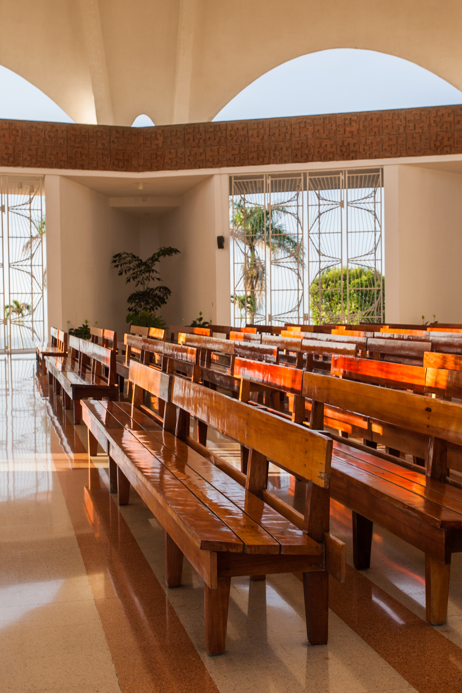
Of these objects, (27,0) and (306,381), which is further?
(27,0)

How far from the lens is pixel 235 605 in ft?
7.51

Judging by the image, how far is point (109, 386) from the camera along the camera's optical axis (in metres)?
4.94

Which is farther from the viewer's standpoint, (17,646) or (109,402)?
(109,402)

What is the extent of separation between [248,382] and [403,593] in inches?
53.0

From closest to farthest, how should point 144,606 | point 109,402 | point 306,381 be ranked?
point 144,606 < point 306,381 < point 109,402

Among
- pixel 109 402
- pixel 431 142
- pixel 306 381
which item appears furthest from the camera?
pixel 431 142

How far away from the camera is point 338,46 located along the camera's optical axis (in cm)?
1378

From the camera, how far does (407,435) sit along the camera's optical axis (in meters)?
2.85

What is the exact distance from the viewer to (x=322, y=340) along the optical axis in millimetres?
5630

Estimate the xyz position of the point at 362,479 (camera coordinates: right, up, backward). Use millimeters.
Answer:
(477, -485, -2354)

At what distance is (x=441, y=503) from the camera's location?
2093mm

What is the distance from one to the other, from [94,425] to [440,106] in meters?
9.89

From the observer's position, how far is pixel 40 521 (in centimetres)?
318

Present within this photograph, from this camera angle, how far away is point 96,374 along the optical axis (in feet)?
18.7

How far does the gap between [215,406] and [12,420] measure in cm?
387

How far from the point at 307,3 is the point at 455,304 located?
6882mm

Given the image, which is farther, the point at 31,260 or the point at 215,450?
the point at 31,260

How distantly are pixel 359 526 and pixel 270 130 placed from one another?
10.5 m

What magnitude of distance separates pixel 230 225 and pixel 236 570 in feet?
36.4

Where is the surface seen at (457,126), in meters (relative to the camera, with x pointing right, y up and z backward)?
(3.95, 3.84, -11.33)

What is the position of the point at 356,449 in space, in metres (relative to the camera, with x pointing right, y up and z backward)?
(0.56, -0.46, -2.91)

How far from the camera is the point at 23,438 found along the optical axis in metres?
5.10
